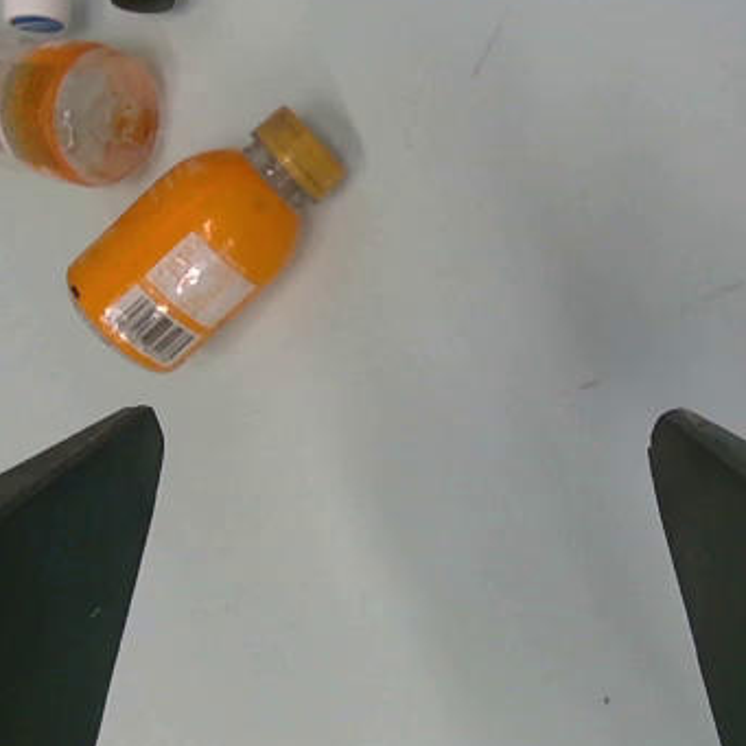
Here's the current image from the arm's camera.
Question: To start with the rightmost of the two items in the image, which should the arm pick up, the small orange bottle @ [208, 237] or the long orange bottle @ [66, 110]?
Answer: The small orange bottle

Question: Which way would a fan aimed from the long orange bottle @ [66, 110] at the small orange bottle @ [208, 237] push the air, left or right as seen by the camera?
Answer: Right

